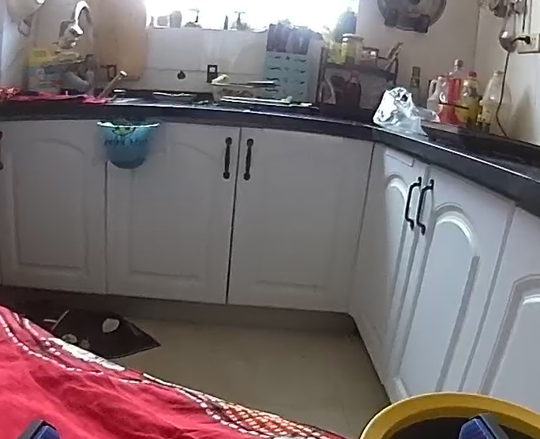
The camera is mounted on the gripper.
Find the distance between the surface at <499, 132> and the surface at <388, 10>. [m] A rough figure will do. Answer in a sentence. The surface at <499, 132> and the surface at <388, 10> are 0.7 metres apart.
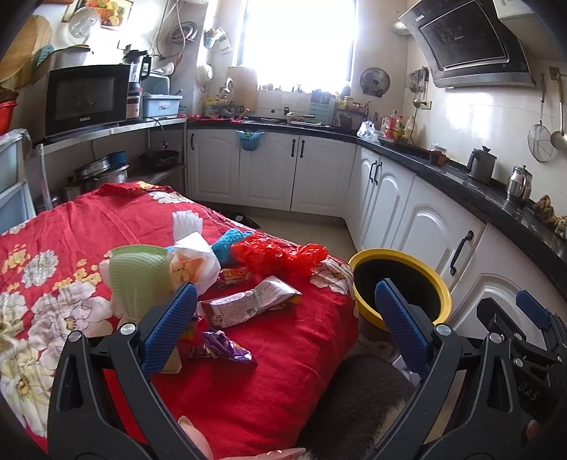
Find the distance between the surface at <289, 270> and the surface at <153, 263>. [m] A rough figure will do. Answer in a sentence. The surface at <289, 270> and the surface at <153, 263> are 0.2 metres apart.
